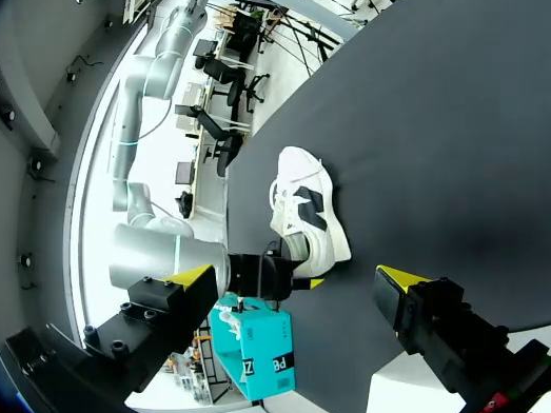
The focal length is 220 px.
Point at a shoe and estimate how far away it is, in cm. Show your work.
Pixel: (306, 221)
Opposite edges: (272, 219), (332, 203)
Apparent size = √((332 - 272)² + (219 - 203)²) = 62 px
Actual size ≈ 12.9 cm
Depth = focal length · actual size / apparent size = 220 · 12.9 / 62 = 45.8 cm
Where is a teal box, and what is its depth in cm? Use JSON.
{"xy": [257, 359], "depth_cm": 46.3}
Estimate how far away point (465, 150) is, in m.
0.26
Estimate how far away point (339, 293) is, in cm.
43.2
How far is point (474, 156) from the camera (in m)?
0.24
